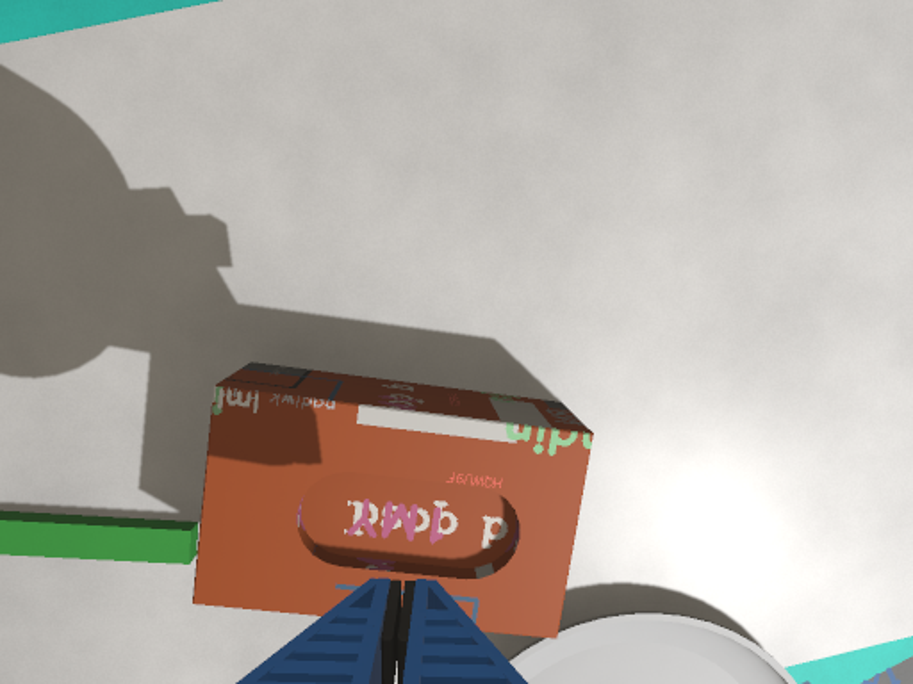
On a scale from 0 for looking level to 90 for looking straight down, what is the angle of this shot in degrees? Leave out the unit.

81

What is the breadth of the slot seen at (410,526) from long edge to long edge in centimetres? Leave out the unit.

2.8

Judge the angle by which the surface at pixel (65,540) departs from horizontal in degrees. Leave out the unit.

0

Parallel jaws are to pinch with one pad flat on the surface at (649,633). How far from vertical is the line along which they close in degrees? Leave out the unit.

17

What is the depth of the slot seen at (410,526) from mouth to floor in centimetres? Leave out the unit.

0.6

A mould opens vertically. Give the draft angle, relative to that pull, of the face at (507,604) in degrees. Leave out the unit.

90

